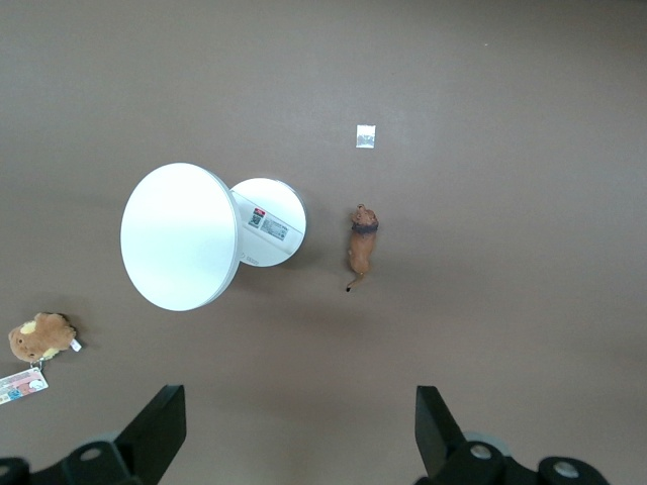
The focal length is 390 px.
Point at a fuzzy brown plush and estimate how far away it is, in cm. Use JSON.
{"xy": [38, 338], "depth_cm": 54.0}
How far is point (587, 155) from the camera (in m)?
0.526
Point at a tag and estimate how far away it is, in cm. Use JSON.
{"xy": [25, 383], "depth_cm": 58.6}
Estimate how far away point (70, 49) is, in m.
0.509
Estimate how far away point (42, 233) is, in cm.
55.2
